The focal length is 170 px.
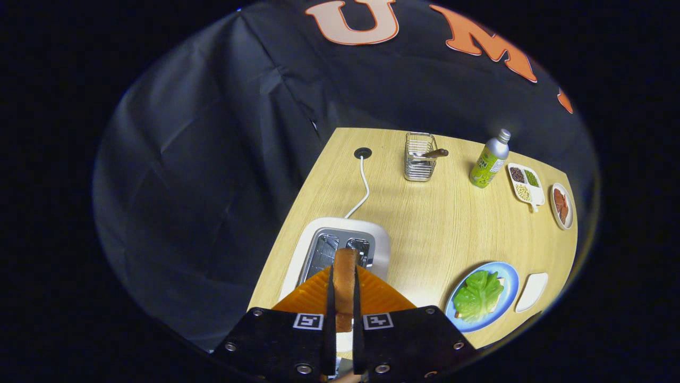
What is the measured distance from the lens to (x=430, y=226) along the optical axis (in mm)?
360

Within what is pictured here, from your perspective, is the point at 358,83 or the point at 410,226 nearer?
the point at 410,226

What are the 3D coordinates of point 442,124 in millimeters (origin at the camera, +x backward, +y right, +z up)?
(-552, 389, 337)

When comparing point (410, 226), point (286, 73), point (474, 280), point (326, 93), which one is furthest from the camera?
point (326, 93)

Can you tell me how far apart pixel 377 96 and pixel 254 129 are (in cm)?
56.1

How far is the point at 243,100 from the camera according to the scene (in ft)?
1.728

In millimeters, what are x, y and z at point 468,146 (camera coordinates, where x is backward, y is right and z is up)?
(-465, 429, 206)

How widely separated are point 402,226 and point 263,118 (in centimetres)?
74.7

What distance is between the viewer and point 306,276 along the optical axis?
0.203 metres

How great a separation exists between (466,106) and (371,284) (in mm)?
689

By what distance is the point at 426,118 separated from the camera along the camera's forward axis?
57.5 cm

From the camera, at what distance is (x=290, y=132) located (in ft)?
2.576

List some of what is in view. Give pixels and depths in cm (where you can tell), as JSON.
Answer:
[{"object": "bread slice", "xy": [345, 276], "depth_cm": 11.6}, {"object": "toaster", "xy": [340, 242], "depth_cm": 22.0}, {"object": "plate", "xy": [507, 276]}, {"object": "greens", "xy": [478, 295]}]

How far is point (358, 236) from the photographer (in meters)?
0.216

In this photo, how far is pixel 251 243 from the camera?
0.720 m

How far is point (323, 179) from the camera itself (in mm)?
509

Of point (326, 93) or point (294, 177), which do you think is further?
point (294, 177)

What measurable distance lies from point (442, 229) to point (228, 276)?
2.750 ft
